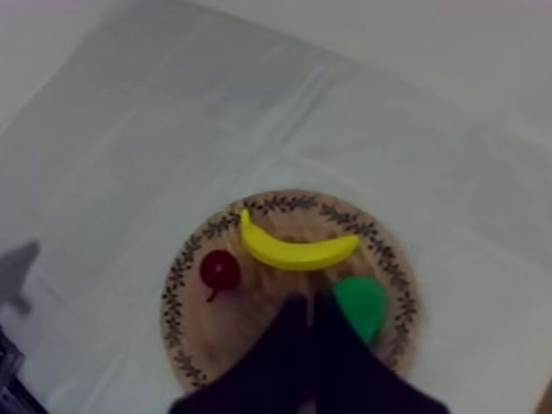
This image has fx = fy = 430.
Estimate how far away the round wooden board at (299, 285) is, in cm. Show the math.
Actual span ≈ 30.1 cm
Endpoints: (162, 296), (414, 277)
Span in the image = sqrt((414 - 162)^2 + (296 - 277)^2) = 253 px
Distance from the camera = focal length * actual span / span in the image = 430 * 30.1 / 253 = 51.2 cm
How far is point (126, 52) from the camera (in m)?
0.671
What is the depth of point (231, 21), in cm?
68.5
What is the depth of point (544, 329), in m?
0.469
